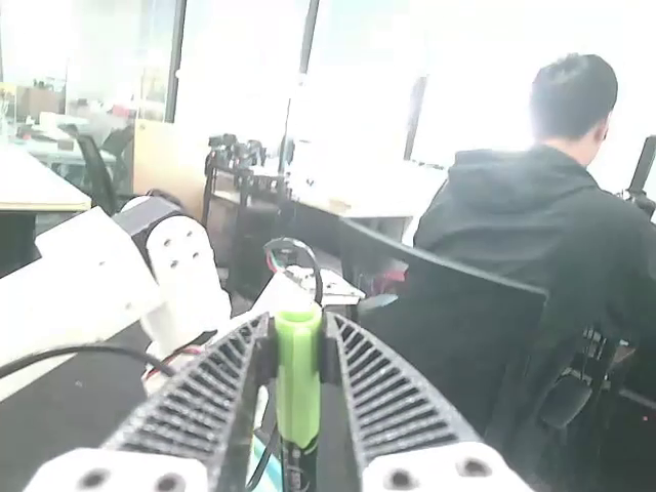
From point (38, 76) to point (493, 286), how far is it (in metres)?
3.18

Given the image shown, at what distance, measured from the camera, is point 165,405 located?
0.09 meters

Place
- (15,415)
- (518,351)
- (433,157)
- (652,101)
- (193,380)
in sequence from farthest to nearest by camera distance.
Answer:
(433,157) > (652,101) > (518,351) > (15,415) > (193,380)

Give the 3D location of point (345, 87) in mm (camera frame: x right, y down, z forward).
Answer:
(165, -1045, 3136)

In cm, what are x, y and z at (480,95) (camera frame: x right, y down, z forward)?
(85.6, -79.1, 251.4)

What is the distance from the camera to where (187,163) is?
2.56 metres

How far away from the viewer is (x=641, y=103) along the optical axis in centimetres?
199.6

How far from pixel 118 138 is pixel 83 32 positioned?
693 mm

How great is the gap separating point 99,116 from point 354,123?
1.73 metres

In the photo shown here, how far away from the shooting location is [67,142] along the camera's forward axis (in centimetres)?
307.7

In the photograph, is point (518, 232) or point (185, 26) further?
point (185, 26)

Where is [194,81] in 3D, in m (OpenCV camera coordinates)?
(-0.927, -1.175, 3.400)

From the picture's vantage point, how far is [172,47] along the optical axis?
3.29 meters

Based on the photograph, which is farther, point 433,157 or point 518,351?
point 433,157

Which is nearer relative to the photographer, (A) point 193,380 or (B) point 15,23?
(A) point 193,380

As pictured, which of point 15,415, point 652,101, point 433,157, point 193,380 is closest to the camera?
point 193,380

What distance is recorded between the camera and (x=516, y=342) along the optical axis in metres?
0.78

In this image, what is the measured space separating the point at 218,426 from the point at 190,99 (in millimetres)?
3650

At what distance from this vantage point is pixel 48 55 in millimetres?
2933

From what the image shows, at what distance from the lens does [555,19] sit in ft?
7.35

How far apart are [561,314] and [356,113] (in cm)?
250.5

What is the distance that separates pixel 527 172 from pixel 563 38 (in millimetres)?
1801

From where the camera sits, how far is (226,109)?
3.36 m
